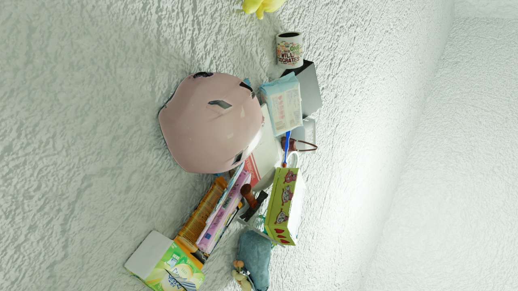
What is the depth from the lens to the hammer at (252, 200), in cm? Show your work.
Edge pixels: (262, 190), (241, 219)
Actual size parallel to the image plane: about 9.7 cm
Apparent size = sqrt((262 - 241)^2 + (219 - 190)^2) = 36 px
Focal length: about 370 px
Distance = focal length * actual size / apparent size = 370 * 9.7 / 36 = 99.7 cm
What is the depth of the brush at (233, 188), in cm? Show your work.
Edge pixels: (243, 169), (235, 207)
Actual size parallel to the image plane: about 11.4 cm
Apparent size = sqrt((243 - 235)^2 + (207 - 169)^2) = 39 px
Distance = focal length * actual size / apparent size = 370 * 11.4 / 39 = 108.2 cm
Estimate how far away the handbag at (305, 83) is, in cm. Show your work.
Edge pixels: (286, 69), (310, 114)
Actual size parallel to the image plane: about 16.4 cm
Apparent size = sqrt((310 - 286)^2 + (114 - 69)^2) = 51 px
Distance = focal length * actual size / apparent size = 370 * 16.4 / 51 = 119.0 cm
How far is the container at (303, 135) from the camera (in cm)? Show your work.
Edge pixels: (307, 117), (307, 152)
Actual size parallel to the image plane: about 12.0 cm
Apparent size = 152 - 117 = 35 px
Distance = focal length * actual size / apparent size = 370 * 12.0 / 35 = 126.9 cm
